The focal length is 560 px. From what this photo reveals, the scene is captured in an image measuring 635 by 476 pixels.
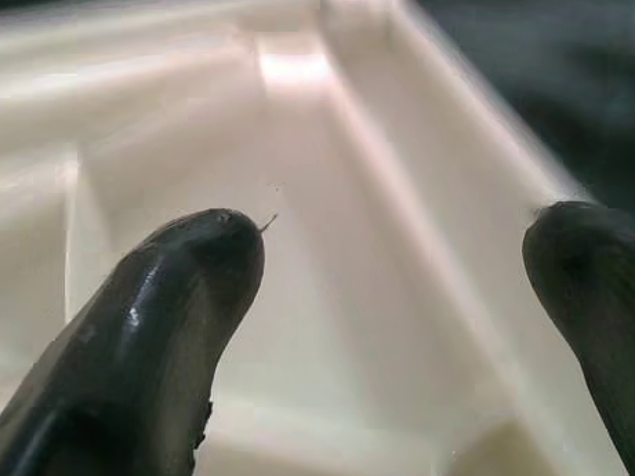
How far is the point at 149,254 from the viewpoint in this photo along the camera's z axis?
0.07 m

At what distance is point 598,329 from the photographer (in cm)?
7.7

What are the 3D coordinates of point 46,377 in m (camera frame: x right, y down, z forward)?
(-0.028, 0.014, 0.060)

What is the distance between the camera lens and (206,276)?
0.08m

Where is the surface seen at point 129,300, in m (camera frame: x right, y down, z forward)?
(-0.022, 0.007, 0.067)

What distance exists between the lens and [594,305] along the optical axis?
7.8 cm

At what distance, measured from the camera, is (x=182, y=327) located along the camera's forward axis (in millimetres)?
69

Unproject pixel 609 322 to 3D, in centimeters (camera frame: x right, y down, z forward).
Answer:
(3.9, 1.1, 7.4)

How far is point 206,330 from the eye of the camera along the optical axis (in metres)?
0.08

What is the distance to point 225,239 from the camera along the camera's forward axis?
8.9 centimetres

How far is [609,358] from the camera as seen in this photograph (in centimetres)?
7.4

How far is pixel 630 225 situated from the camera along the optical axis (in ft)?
0.25
